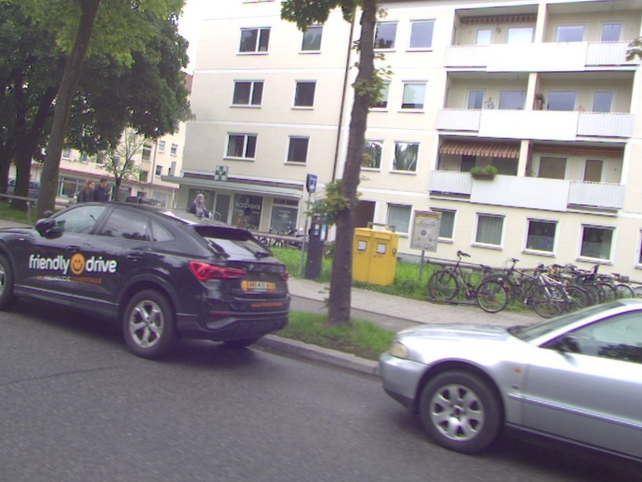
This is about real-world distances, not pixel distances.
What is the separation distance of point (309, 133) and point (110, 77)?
12.8m

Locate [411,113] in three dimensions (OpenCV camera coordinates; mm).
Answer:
(4384, -6018, 30165)

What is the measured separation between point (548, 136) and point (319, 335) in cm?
2212

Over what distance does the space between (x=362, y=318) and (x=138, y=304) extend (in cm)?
481

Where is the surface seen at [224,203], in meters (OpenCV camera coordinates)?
(-5.56, -2.11, 35.00)

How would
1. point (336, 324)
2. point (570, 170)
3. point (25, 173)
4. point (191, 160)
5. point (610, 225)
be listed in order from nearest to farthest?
point (336, 324), point (25, 173), point (610, 225), point (570, 170), point (191, 160)

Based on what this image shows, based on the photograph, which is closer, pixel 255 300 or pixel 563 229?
pixel 255 300

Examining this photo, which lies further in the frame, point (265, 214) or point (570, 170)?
point (265, 214)

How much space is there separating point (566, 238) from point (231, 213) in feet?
57.8

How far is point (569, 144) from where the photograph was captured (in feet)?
91.4

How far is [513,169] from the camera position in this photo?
2946 centimetres

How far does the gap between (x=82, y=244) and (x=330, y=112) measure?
2628 centimetres

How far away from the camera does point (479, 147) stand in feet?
95.6

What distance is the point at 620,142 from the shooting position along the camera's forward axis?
85.7 feet

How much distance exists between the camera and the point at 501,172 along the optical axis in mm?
29692

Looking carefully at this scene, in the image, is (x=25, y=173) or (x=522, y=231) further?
(x=522, y=231)

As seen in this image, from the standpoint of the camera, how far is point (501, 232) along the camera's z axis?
28.4 m

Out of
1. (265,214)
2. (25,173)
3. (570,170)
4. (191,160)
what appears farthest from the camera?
(191,160)

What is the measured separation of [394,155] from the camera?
3055 cm

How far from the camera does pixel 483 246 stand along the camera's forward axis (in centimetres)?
2839

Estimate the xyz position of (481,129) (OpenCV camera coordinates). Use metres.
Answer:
(7.32, -4.93, 28.46)

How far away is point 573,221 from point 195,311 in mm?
23892

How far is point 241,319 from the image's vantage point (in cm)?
628
